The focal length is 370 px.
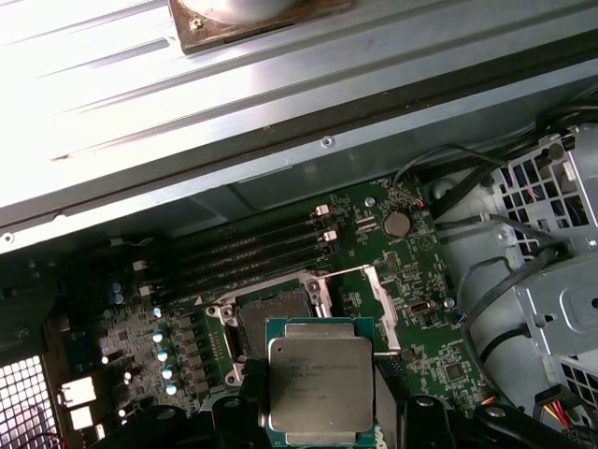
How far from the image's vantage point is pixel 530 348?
0.963 feet

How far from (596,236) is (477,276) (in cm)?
9.8

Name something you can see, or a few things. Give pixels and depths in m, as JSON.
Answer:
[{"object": "flat square silvery cpu", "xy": [318, 383], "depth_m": 0.150}]

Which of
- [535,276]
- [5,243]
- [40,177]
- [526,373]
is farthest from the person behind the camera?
[40,177]

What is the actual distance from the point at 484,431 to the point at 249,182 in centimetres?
15.0

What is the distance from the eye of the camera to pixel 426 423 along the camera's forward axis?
0.308 ft

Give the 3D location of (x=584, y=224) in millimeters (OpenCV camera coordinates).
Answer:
(175, -3, 224)

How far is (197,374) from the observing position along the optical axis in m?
0.28

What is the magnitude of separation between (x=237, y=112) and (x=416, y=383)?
0.26m

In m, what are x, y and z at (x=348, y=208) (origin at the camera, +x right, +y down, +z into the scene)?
(0.040, -0.017, 0.299)

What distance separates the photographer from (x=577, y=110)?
0.22 metres

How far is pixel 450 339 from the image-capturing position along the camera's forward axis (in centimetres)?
28.9

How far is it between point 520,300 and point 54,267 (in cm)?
30.3

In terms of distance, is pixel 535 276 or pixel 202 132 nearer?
pixel 535 276

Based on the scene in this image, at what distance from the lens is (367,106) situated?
153 millimetres

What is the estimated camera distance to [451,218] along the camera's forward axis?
0.31 m

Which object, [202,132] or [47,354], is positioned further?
[202,132]

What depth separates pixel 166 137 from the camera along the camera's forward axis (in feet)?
1.02
